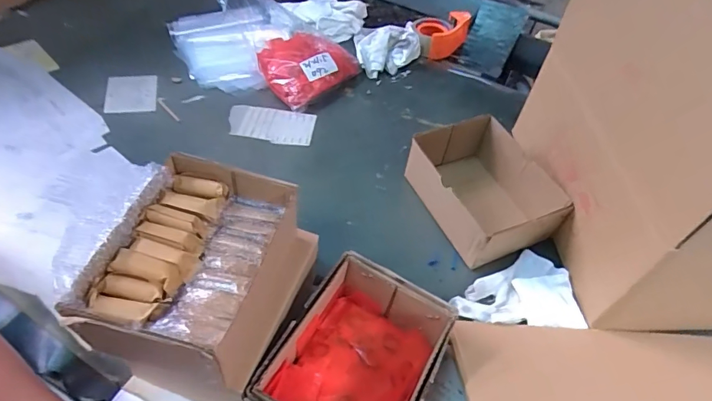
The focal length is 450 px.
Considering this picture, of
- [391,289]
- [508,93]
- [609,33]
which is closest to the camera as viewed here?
[391,289]

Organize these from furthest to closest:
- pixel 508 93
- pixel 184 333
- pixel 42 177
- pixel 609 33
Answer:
1. pixel 508 93
2. pixel 42 177
3. pixel 609 33
4. pixel 184 333

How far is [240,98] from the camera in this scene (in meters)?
0.861

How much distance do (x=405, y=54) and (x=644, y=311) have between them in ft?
2.045

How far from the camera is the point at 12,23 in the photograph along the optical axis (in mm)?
966

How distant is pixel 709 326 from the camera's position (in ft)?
1.968

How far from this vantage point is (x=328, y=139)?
0.787 m

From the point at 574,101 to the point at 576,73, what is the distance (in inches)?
1.57

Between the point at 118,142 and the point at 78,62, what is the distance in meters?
0.262

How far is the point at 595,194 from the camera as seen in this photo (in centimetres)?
60.1

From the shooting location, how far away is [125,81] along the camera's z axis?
33.83 inches

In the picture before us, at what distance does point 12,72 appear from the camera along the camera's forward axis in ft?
2.862

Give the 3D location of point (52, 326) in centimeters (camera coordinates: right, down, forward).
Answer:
(-36.0, 15.0, 53.9)

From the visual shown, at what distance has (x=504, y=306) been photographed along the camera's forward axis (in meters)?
0.599

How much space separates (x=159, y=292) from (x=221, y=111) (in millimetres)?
484

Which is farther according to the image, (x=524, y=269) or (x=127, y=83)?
(x=127, y=83)

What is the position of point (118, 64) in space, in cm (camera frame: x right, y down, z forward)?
(-47.2, -27.0, 90.5)

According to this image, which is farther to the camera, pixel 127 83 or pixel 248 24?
pixel 248 24

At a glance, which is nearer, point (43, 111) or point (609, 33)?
point (609, 33)

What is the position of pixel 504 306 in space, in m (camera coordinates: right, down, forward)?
(0.196, 0.140, 0.599)

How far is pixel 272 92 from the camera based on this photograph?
85.6cm

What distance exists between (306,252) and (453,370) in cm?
23.2

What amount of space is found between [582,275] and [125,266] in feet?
1.839
